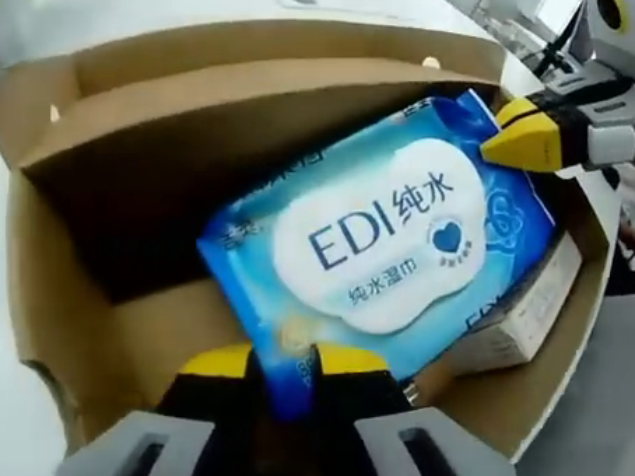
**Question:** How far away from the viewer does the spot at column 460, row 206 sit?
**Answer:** About 5.2 inches

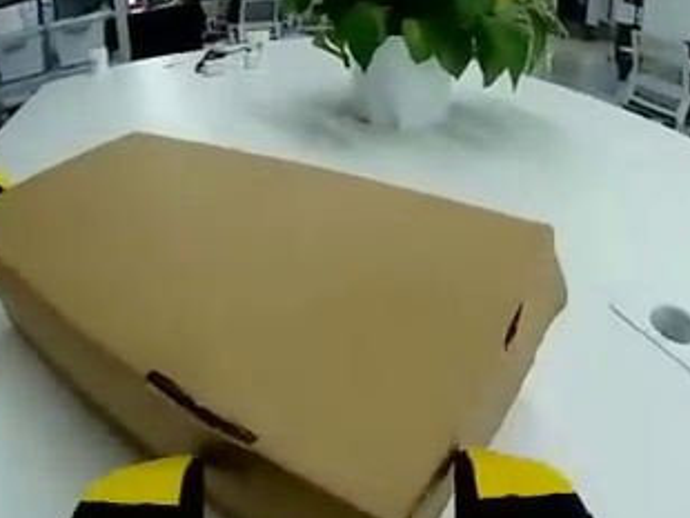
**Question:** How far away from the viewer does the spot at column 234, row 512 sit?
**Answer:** About 5.9 inches

